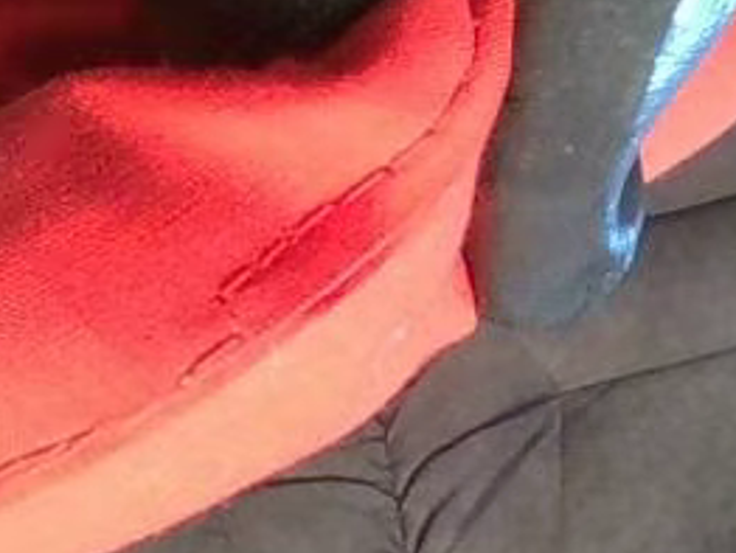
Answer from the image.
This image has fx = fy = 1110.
1. Estimate the true distance between the spot at 726,108 and the spot at 436,517. [m] Format: JSON
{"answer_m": 0.817}
2. Can you see whether the spot at 695,416 or the spot at 484,206 is farther from the camera? Format: JSON
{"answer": "spot at 695,416"}
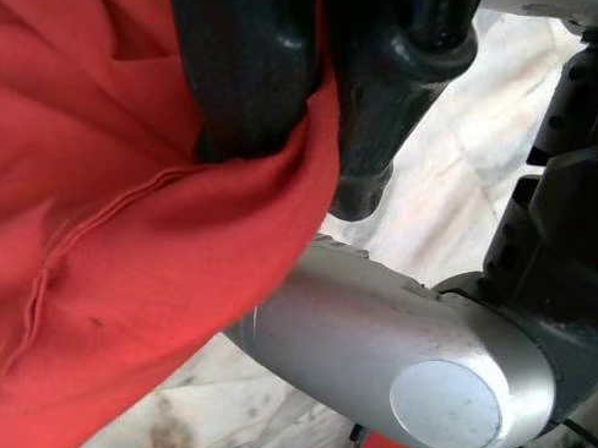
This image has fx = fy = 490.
3. Estimate the true distance between the spot at 156,278 and the spot at 300,109. [m] Format: JSON
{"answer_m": 0.033}
4. Can you see whether the spot at 300,109 or the spot at 473,388 is farther from the camera? Format: JSON
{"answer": "spot at 473,388"}
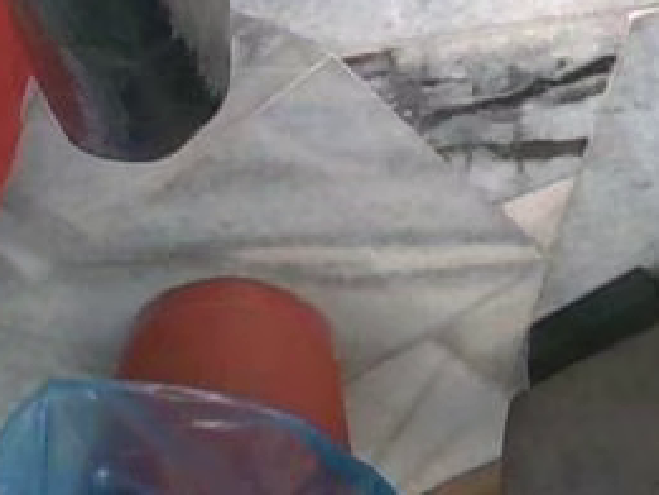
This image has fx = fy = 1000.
5. Estimate the true distance between the spot at 372,175 and the spot at 420,3. [m] Format: JSON
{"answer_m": 0.164}
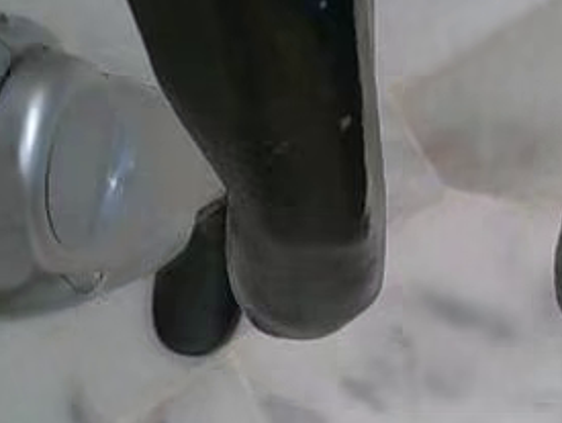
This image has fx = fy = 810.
6. Estimate the true distance between the spot at 558,13 and the spot at 39,105. [m] Format: JSON
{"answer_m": 0.460}
